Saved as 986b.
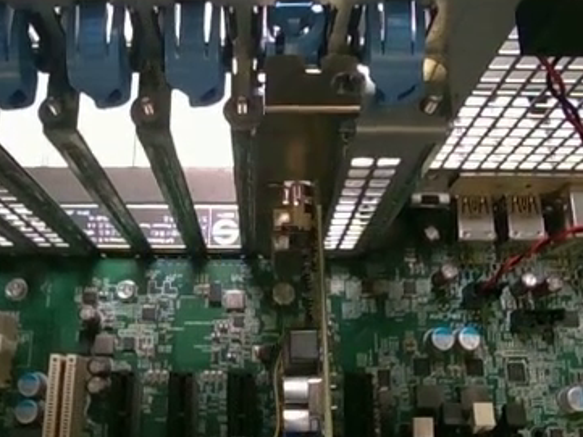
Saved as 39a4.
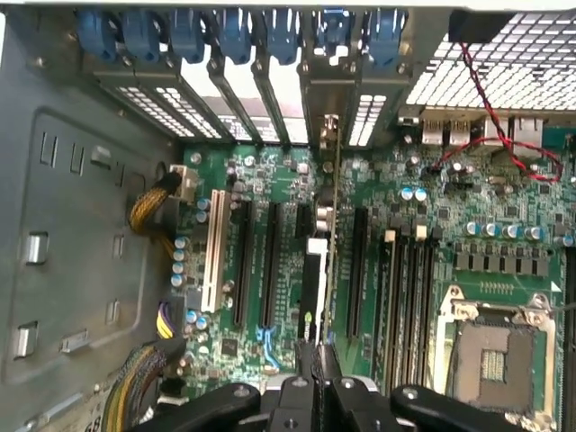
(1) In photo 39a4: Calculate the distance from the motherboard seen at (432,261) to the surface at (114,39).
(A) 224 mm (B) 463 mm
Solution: (A)
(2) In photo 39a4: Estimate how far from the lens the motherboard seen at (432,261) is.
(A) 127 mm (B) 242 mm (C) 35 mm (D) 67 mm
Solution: (B)
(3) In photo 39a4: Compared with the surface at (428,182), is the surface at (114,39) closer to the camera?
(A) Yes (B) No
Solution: (A)
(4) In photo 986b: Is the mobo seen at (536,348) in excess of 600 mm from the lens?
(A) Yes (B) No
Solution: (B)
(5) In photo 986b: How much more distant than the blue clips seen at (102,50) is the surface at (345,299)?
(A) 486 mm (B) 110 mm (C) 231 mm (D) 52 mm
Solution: (B)
